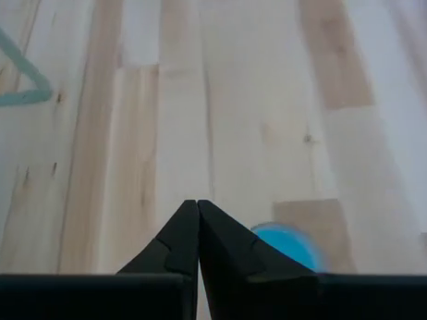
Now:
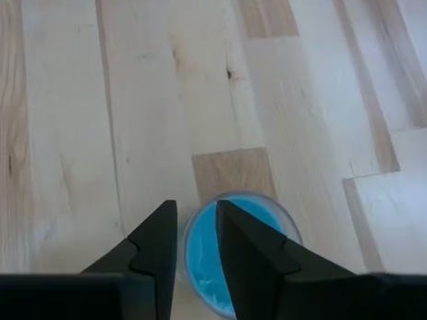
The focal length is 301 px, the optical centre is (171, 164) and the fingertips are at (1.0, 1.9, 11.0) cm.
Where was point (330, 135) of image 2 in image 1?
[408, 191]
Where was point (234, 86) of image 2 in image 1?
[312, 149]
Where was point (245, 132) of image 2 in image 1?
[320, 186]
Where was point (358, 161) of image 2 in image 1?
out of view
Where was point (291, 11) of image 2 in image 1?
[369, 84]
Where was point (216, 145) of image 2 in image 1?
[294, 195]
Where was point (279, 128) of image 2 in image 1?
[353, 183]
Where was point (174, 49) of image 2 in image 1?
[262, 121]
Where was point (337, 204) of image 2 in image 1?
[415, 256]
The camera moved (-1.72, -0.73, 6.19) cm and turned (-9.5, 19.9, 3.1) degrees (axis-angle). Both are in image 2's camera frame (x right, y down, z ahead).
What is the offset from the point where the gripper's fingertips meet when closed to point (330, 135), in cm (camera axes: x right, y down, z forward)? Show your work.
In image 1: (408, 191)
Lens distortion: small
With the camera's turn undone = (408, 191) rotated by (9.5, -19.9, -3.1) degrees = (271, 132)
Disparity in x = 271 - 330 = -59 px
Pixels from centre = 271 - 171 = 100 px
Depth = (focal length × move right - pixels from centre × move ahead) / disparity = (301 × (-1.72) - 100 × 6.19) / (-59) = (-517.72 - 619) / (-59) = -1136.72 / (-59) = 19.3 cm
Right of the camera = (x - centre x) × depth / focal length = (330 - 171) × 19.3 / 301 = 10.2 cm
Down from the camera = (y - centre y) × depth / focal length = (135 - 164) × 19.3 / 301 = -1.9 cm
Offset = (right, down, depth) - fingertips = (10.2, -1.9, 19.3) - (1.0, 1.9, 11.0) = (9.2, -3.8, 8.3) cm
If I closed now, would that point be between the fingertips? no
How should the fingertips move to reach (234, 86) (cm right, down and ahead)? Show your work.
In image 1: (312, 149)
Lens distortion: small
With the camera's turn undone = (312, 149) rotated by (9.5, -19.9, -3.1) degrees = (198, 97)
Disparity in x = 198 - 234 = -36 px
Pixels from centre = 198 - 171 = 27 px
Depth = (focal length × move right - pixels from centre × move ahead) / disparity = (301 × (-1.72) - 27 × 6.19) / (-36) = (-517.72 - 167.13) / (-36) = -684.85 / (-36) = 19.0 cm
Right of the camera = (x - centre x) × depth / focal length = (234 - 171) × 19.0 / 301 = 4.0 cm
Down from the camera = (y - centre y) × depth / focal length = (86 - 164) × 19.0 / 301 = -4.9 cm
Offset = (right, down, depth) - fingertips = (4.0, -4.9, 19.0) - (1.0, 1.9, 11.0) = (3.0, -6.8, 8.0) cm
If I closed now, would that point be between the fingertips? no
